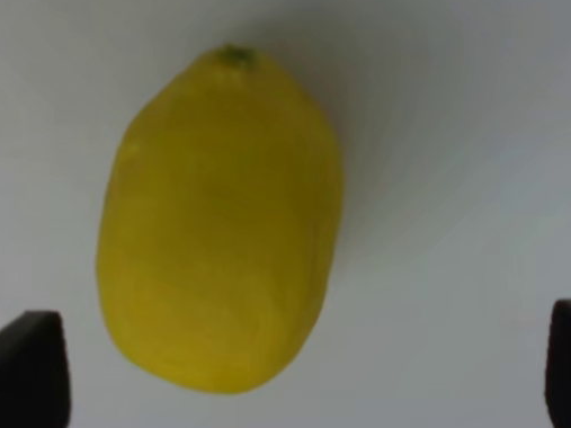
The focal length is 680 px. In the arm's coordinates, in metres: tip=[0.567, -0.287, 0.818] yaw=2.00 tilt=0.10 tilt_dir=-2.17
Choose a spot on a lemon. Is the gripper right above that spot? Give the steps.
Lemon: at (219, 226)
Where the gripper would land: (309, 265)
Offset right in the image: about -0.020 m
Offset up in the image: about 0.009 m
Image right, in the arm's axes = (cos(yaw), sin(yaw)) = (cos(2.00), sin(2.00)) = (-0.416, 0.909)
Image up, in the arm's axes = (-sin(yaw), cos(yaw)) = (-0.909, -0.416)
Move = offset right * image right + offset up * image up = -0.020 * (-0.416, 0.909) + 0.009 * (-0.909, -0.416) = (0.000, -0.022) m
Goal = tip + move = (0.567, -0.287) + (0.000, -0.022) = (0.567, -0.309) m
Length of the move = sqrt(0.000^2 + (-0.022)^2) = 0.022 m
Lined up (within 0.02 m)? 0.022 >= 0.02, so no
